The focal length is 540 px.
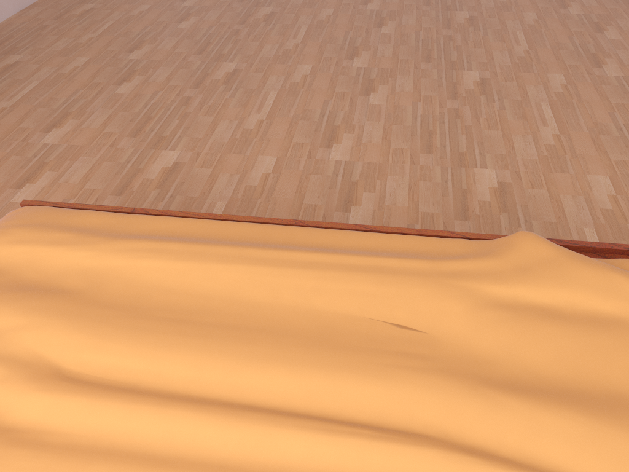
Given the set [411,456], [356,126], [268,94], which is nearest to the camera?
[411,456]

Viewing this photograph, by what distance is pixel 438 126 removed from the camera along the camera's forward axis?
6.92 feet

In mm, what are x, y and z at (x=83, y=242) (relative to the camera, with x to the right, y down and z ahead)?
(-475, 13, 1122)

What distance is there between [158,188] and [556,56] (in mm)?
1948

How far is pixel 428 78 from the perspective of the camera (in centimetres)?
244

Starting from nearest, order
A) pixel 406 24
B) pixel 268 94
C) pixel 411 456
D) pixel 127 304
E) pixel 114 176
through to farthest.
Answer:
pixel 411 456 < pixel 127 304 < pixel 114 176 < pixel 268 94 < pixel 406 24

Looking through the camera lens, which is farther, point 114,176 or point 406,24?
point 406,24

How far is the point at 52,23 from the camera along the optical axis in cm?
315

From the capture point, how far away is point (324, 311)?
977mm

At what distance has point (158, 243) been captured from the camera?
1.11 metres

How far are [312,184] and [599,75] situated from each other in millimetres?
1489

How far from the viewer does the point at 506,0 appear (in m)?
3.21

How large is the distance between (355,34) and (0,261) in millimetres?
2265

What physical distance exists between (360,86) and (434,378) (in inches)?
70.5

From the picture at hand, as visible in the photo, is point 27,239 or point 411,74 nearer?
point 27,239

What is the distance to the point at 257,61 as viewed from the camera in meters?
2.64

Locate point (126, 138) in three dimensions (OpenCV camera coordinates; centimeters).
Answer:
(-73, -38, 211)

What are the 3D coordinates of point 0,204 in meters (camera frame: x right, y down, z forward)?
(-1.04, -0.10, 1.81)

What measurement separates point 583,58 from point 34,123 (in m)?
2.46

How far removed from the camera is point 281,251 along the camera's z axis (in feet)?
3.56

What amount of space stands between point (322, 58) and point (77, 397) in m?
2.16

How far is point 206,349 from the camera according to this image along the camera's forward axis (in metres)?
0.89

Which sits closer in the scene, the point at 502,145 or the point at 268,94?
the point at 502,145
